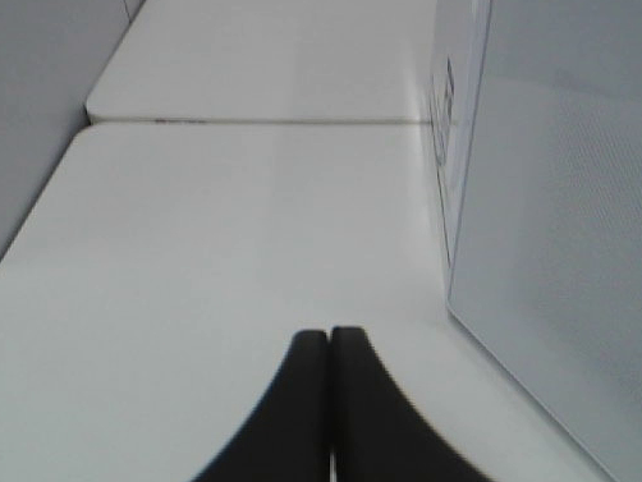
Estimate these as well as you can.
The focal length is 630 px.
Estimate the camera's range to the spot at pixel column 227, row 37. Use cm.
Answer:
Around 76.5 cm
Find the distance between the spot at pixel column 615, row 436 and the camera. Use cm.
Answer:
Around 33.1 cm
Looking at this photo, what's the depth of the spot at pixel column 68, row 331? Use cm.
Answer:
Around 45.3 cm
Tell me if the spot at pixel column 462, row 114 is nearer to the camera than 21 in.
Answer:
Yes
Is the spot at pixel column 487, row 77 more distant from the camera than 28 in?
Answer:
No
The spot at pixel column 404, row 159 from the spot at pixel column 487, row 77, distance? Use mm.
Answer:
Around 279 mm
